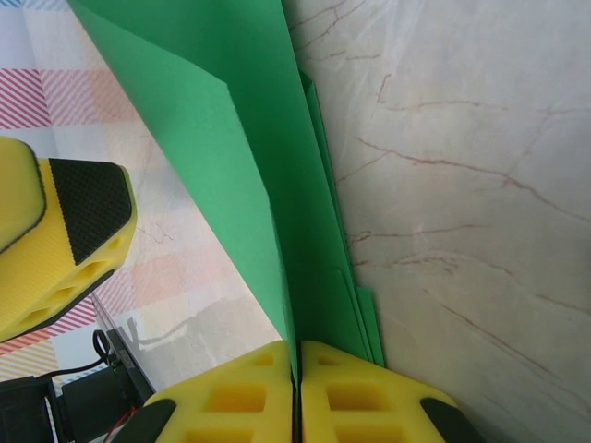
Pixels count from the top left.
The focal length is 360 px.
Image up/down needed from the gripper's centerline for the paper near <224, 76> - up
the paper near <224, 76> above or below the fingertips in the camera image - above
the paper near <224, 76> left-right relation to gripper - left
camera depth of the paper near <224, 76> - 3.5 in
